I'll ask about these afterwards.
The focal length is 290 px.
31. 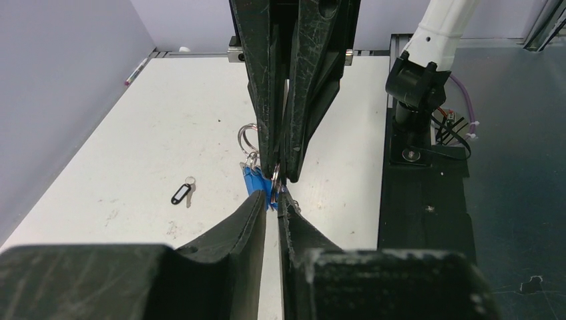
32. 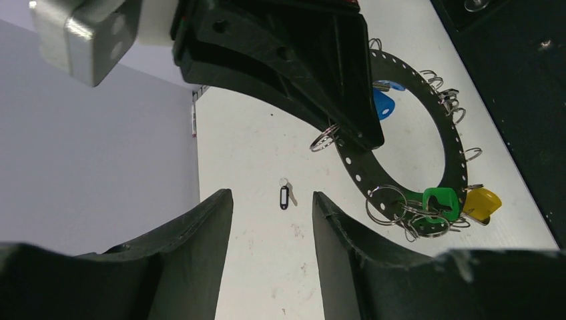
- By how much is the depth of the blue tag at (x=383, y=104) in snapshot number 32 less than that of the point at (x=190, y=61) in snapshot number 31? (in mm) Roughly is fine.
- 655 mm
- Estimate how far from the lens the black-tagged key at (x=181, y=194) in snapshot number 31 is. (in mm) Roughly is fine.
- 561 mm
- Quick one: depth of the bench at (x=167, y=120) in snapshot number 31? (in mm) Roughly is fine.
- 706 mm
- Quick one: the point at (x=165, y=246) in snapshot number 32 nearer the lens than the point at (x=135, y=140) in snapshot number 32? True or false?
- True
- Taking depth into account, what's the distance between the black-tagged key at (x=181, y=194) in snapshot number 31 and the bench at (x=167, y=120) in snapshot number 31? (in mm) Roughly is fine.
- 238 mm
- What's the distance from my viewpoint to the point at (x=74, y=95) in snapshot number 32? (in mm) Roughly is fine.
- 734 mm
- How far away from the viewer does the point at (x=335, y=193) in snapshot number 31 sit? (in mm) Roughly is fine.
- 506 mm
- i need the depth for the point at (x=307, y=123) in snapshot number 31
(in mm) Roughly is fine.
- 146 mm
